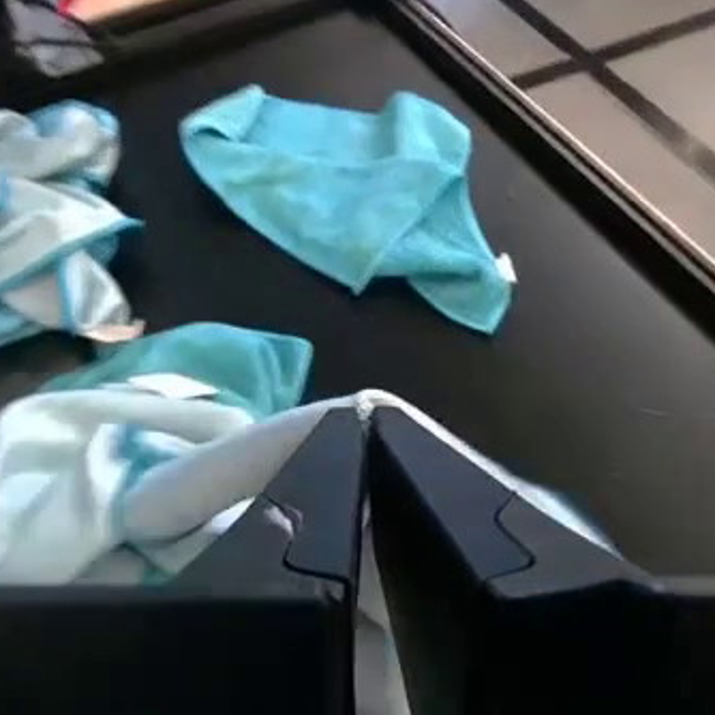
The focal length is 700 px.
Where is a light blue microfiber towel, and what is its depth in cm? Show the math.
Position in the image: (341, 178)
Opposite edges: (180, 130), (476, 222)
Apparent span = √((476 - 180)² + (222 - 130)²) = 310 px
True span ≈ 23.9 cm
Distance = focal length × true span / apparent span = 700 × 23.9 / 310 = 54.0 cm
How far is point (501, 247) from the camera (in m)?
0.516
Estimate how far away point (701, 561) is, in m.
0.382
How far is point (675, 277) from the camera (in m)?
0.491
